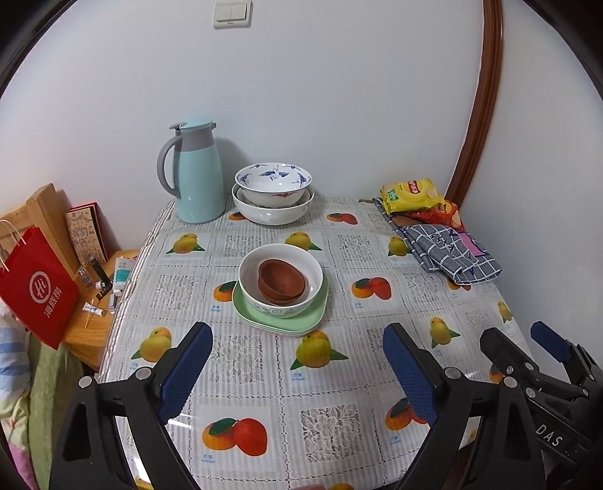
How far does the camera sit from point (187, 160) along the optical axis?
41.1 centimetres

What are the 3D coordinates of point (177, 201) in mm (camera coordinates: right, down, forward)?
(-282, -145, 481)

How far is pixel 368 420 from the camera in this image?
0.818 feet

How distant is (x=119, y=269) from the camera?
1.763ft

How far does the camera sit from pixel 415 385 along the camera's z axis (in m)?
0.077

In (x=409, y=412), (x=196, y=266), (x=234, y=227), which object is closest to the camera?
(x=409, y=412)

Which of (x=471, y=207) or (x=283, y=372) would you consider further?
(x=471, y=207)

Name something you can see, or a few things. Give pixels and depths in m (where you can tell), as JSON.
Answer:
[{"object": "blue-patterned bowl", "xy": [274, 183], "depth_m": 0.586}, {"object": "red paper bag", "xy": [35, 287]}, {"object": "folded grey checked cloth", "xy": [453, 254]}, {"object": "brown bowl", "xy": [281, 280], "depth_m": 0.345}, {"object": "pale blue jug", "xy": [198, 173], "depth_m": 0.439}, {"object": "bench", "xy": [264, 380], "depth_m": 0.283}]

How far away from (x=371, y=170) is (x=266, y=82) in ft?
1.313

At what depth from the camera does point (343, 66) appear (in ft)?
1.384

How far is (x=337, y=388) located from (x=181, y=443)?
22.6cm

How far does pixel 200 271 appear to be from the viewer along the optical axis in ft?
1.334

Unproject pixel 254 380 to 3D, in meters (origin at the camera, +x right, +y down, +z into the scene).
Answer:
(-0.059, 0.160, 0.281)

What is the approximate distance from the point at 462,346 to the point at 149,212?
88.0 centimetres

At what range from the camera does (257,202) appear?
48.6 centimetres

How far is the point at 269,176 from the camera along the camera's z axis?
58.1 centimetres

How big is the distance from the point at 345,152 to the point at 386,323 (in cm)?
47.6

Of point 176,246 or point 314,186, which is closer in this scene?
point 176,246
